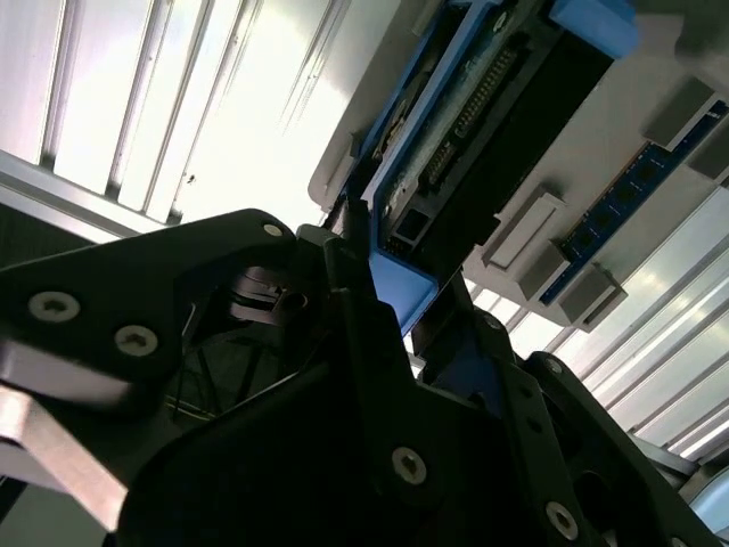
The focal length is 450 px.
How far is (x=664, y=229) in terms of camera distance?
0.916 ft

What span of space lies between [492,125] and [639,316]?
0.282 meters

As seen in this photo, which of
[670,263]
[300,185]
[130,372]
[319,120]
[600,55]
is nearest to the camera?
[130,372]

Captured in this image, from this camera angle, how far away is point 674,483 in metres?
0.407

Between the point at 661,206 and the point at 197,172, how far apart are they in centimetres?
28.1

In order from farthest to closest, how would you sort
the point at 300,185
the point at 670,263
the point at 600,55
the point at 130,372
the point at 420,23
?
the point at 670,263
the point at 300,185
the point at 420,23
the point at 600,55
the point at 130,372

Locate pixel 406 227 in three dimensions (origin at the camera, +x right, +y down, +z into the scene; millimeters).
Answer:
(11, -11, 114)

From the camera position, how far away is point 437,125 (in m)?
0.115

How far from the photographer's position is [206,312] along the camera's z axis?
10.1 cm

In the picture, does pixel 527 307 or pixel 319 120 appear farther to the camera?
pixel 527 307

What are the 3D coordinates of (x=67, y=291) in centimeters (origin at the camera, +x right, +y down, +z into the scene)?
(-4.4, 0.3, 6.7)

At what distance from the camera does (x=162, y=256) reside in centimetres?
8.2

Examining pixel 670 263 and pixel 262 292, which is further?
pixel 670 263

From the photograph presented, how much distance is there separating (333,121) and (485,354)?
0.616ft

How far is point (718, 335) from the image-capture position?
0.326 m

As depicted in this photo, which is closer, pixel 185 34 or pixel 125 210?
pixel 185 34

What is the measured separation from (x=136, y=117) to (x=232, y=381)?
124.8 centimetres

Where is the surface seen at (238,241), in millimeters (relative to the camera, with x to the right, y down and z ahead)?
(-26, -6, 96)

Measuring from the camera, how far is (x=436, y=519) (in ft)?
0.210

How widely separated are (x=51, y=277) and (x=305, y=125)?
208mm

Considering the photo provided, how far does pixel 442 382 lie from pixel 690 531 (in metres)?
0.057

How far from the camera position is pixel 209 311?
101 millimetres

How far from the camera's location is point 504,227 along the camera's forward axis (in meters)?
0.276
